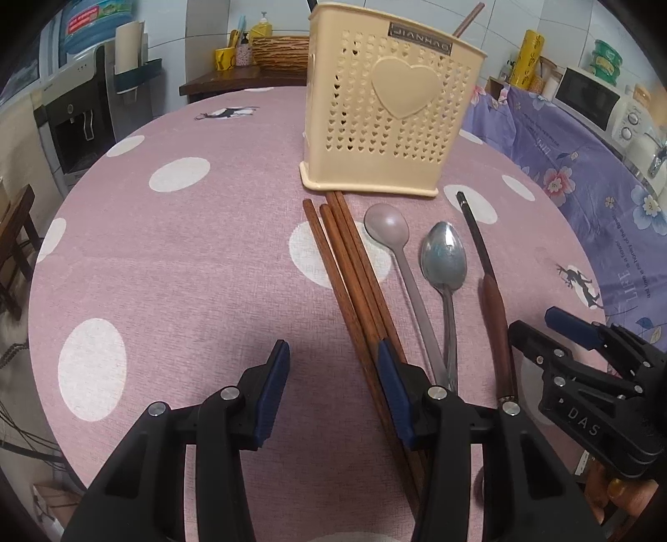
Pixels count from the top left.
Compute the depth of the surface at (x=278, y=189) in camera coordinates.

approximately 210mm

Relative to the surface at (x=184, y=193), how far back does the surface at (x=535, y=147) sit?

approximately 446mm

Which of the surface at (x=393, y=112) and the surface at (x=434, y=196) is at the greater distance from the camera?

the surface at (x=434, y=196)

